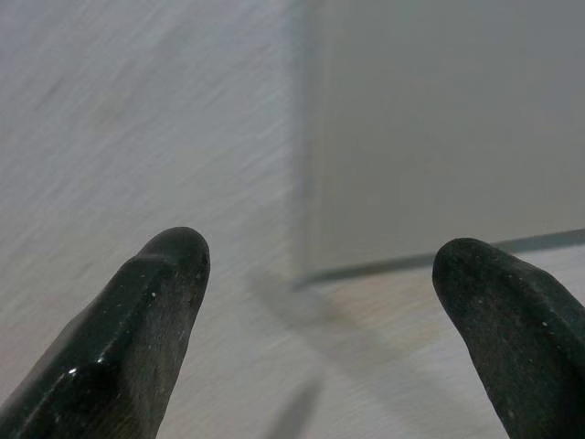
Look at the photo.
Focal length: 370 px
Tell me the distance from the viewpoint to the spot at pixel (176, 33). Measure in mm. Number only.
92
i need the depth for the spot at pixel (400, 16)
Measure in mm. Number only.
93
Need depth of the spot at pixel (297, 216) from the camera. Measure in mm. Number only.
117
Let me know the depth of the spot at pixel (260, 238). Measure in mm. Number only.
119
